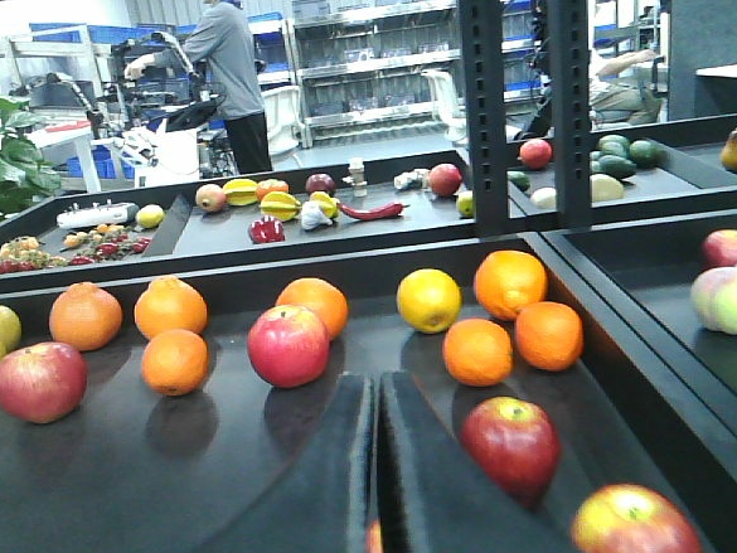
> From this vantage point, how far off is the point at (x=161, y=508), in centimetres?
56.4
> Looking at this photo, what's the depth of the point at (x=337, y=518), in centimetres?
7.2
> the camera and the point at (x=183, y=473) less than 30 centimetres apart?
no
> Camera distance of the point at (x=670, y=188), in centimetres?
133.0
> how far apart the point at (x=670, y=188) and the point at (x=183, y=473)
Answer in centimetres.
115.4
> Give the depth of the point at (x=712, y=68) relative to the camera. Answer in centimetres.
302.9
